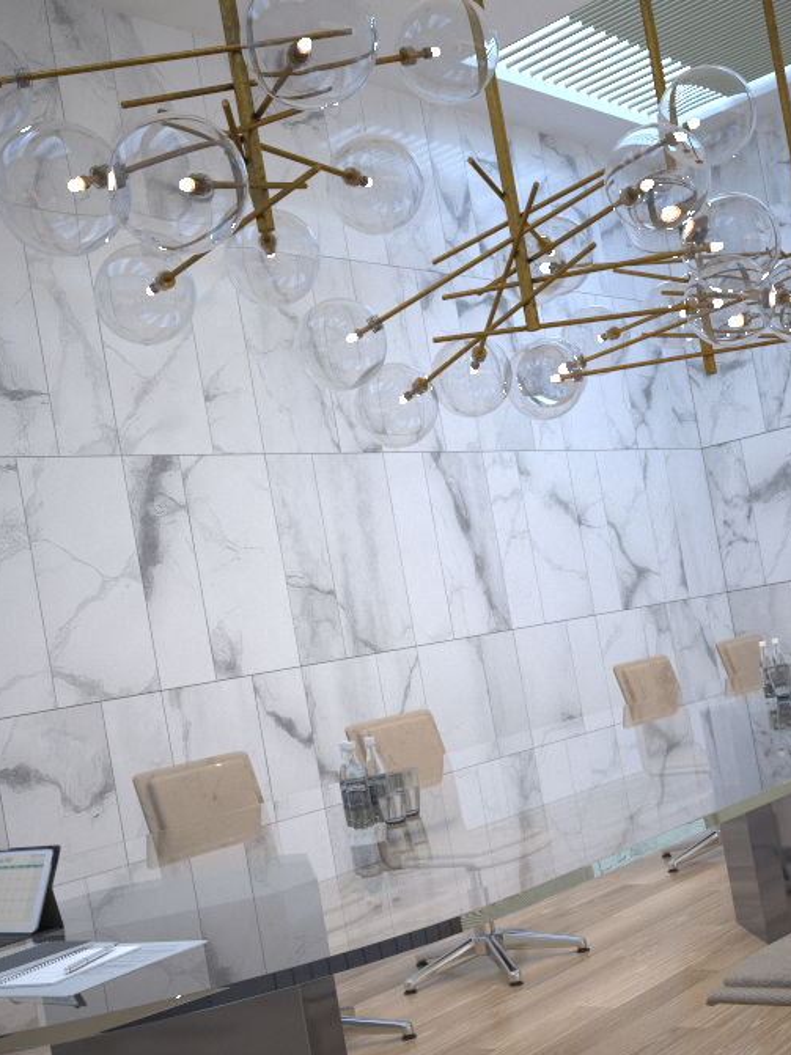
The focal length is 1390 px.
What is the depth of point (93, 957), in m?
2.252
